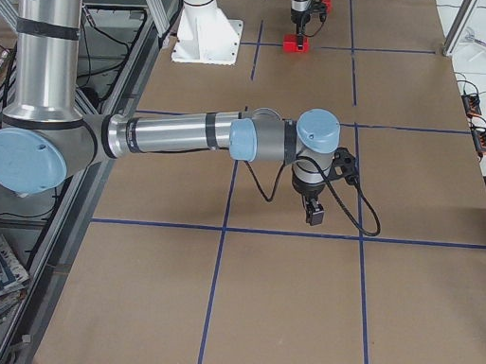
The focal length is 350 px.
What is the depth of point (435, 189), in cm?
109.7
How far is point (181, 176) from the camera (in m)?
1.125
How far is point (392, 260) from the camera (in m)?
0.974
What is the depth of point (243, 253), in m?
0.983
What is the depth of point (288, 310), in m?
0.901
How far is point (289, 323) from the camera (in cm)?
88.5
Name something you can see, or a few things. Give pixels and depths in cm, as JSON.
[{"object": "stack of books", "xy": [8, 282], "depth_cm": 152.3}]
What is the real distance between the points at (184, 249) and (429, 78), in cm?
107.3
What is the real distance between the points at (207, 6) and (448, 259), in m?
1.153
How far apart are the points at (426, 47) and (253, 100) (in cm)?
77.0
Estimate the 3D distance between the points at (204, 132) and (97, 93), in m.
1.906
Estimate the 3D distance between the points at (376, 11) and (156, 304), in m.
1.441
